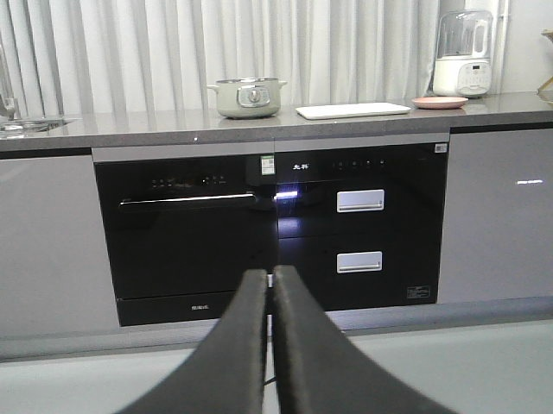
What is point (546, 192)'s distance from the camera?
1.502 m

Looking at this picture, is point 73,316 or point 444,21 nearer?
point 73,316

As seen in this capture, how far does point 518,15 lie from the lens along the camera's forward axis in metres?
1.916

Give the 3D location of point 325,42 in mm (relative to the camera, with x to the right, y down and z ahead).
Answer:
(263, -646, 1897)

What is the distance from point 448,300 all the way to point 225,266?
2.778ft

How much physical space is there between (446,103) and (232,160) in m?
0.800

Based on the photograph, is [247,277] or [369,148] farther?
[369,148]

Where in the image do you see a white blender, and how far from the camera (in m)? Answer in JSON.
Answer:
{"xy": [462, 53], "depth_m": 1.869}

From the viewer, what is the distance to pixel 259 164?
4.645ft

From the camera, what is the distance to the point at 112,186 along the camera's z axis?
1.393 metres

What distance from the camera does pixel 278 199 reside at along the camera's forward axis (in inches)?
57.33

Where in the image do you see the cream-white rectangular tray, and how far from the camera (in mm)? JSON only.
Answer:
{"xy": [353, 111], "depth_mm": 1540}

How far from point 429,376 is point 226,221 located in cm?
83.5

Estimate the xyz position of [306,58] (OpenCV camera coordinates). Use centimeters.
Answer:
(18.4, -59.3, 194.7)

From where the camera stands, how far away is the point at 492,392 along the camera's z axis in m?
1.318

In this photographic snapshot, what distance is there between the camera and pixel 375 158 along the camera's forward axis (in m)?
1.436

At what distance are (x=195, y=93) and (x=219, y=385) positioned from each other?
1.968m

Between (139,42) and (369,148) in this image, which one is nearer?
(369,148)

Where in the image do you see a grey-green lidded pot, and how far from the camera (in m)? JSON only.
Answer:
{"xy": [248, 97], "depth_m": 1.496}

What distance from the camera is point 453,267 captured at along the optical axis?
61.98 inches

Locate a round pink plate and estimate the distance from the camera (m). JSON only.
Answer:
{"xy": [440, 103], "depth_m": 1.546}
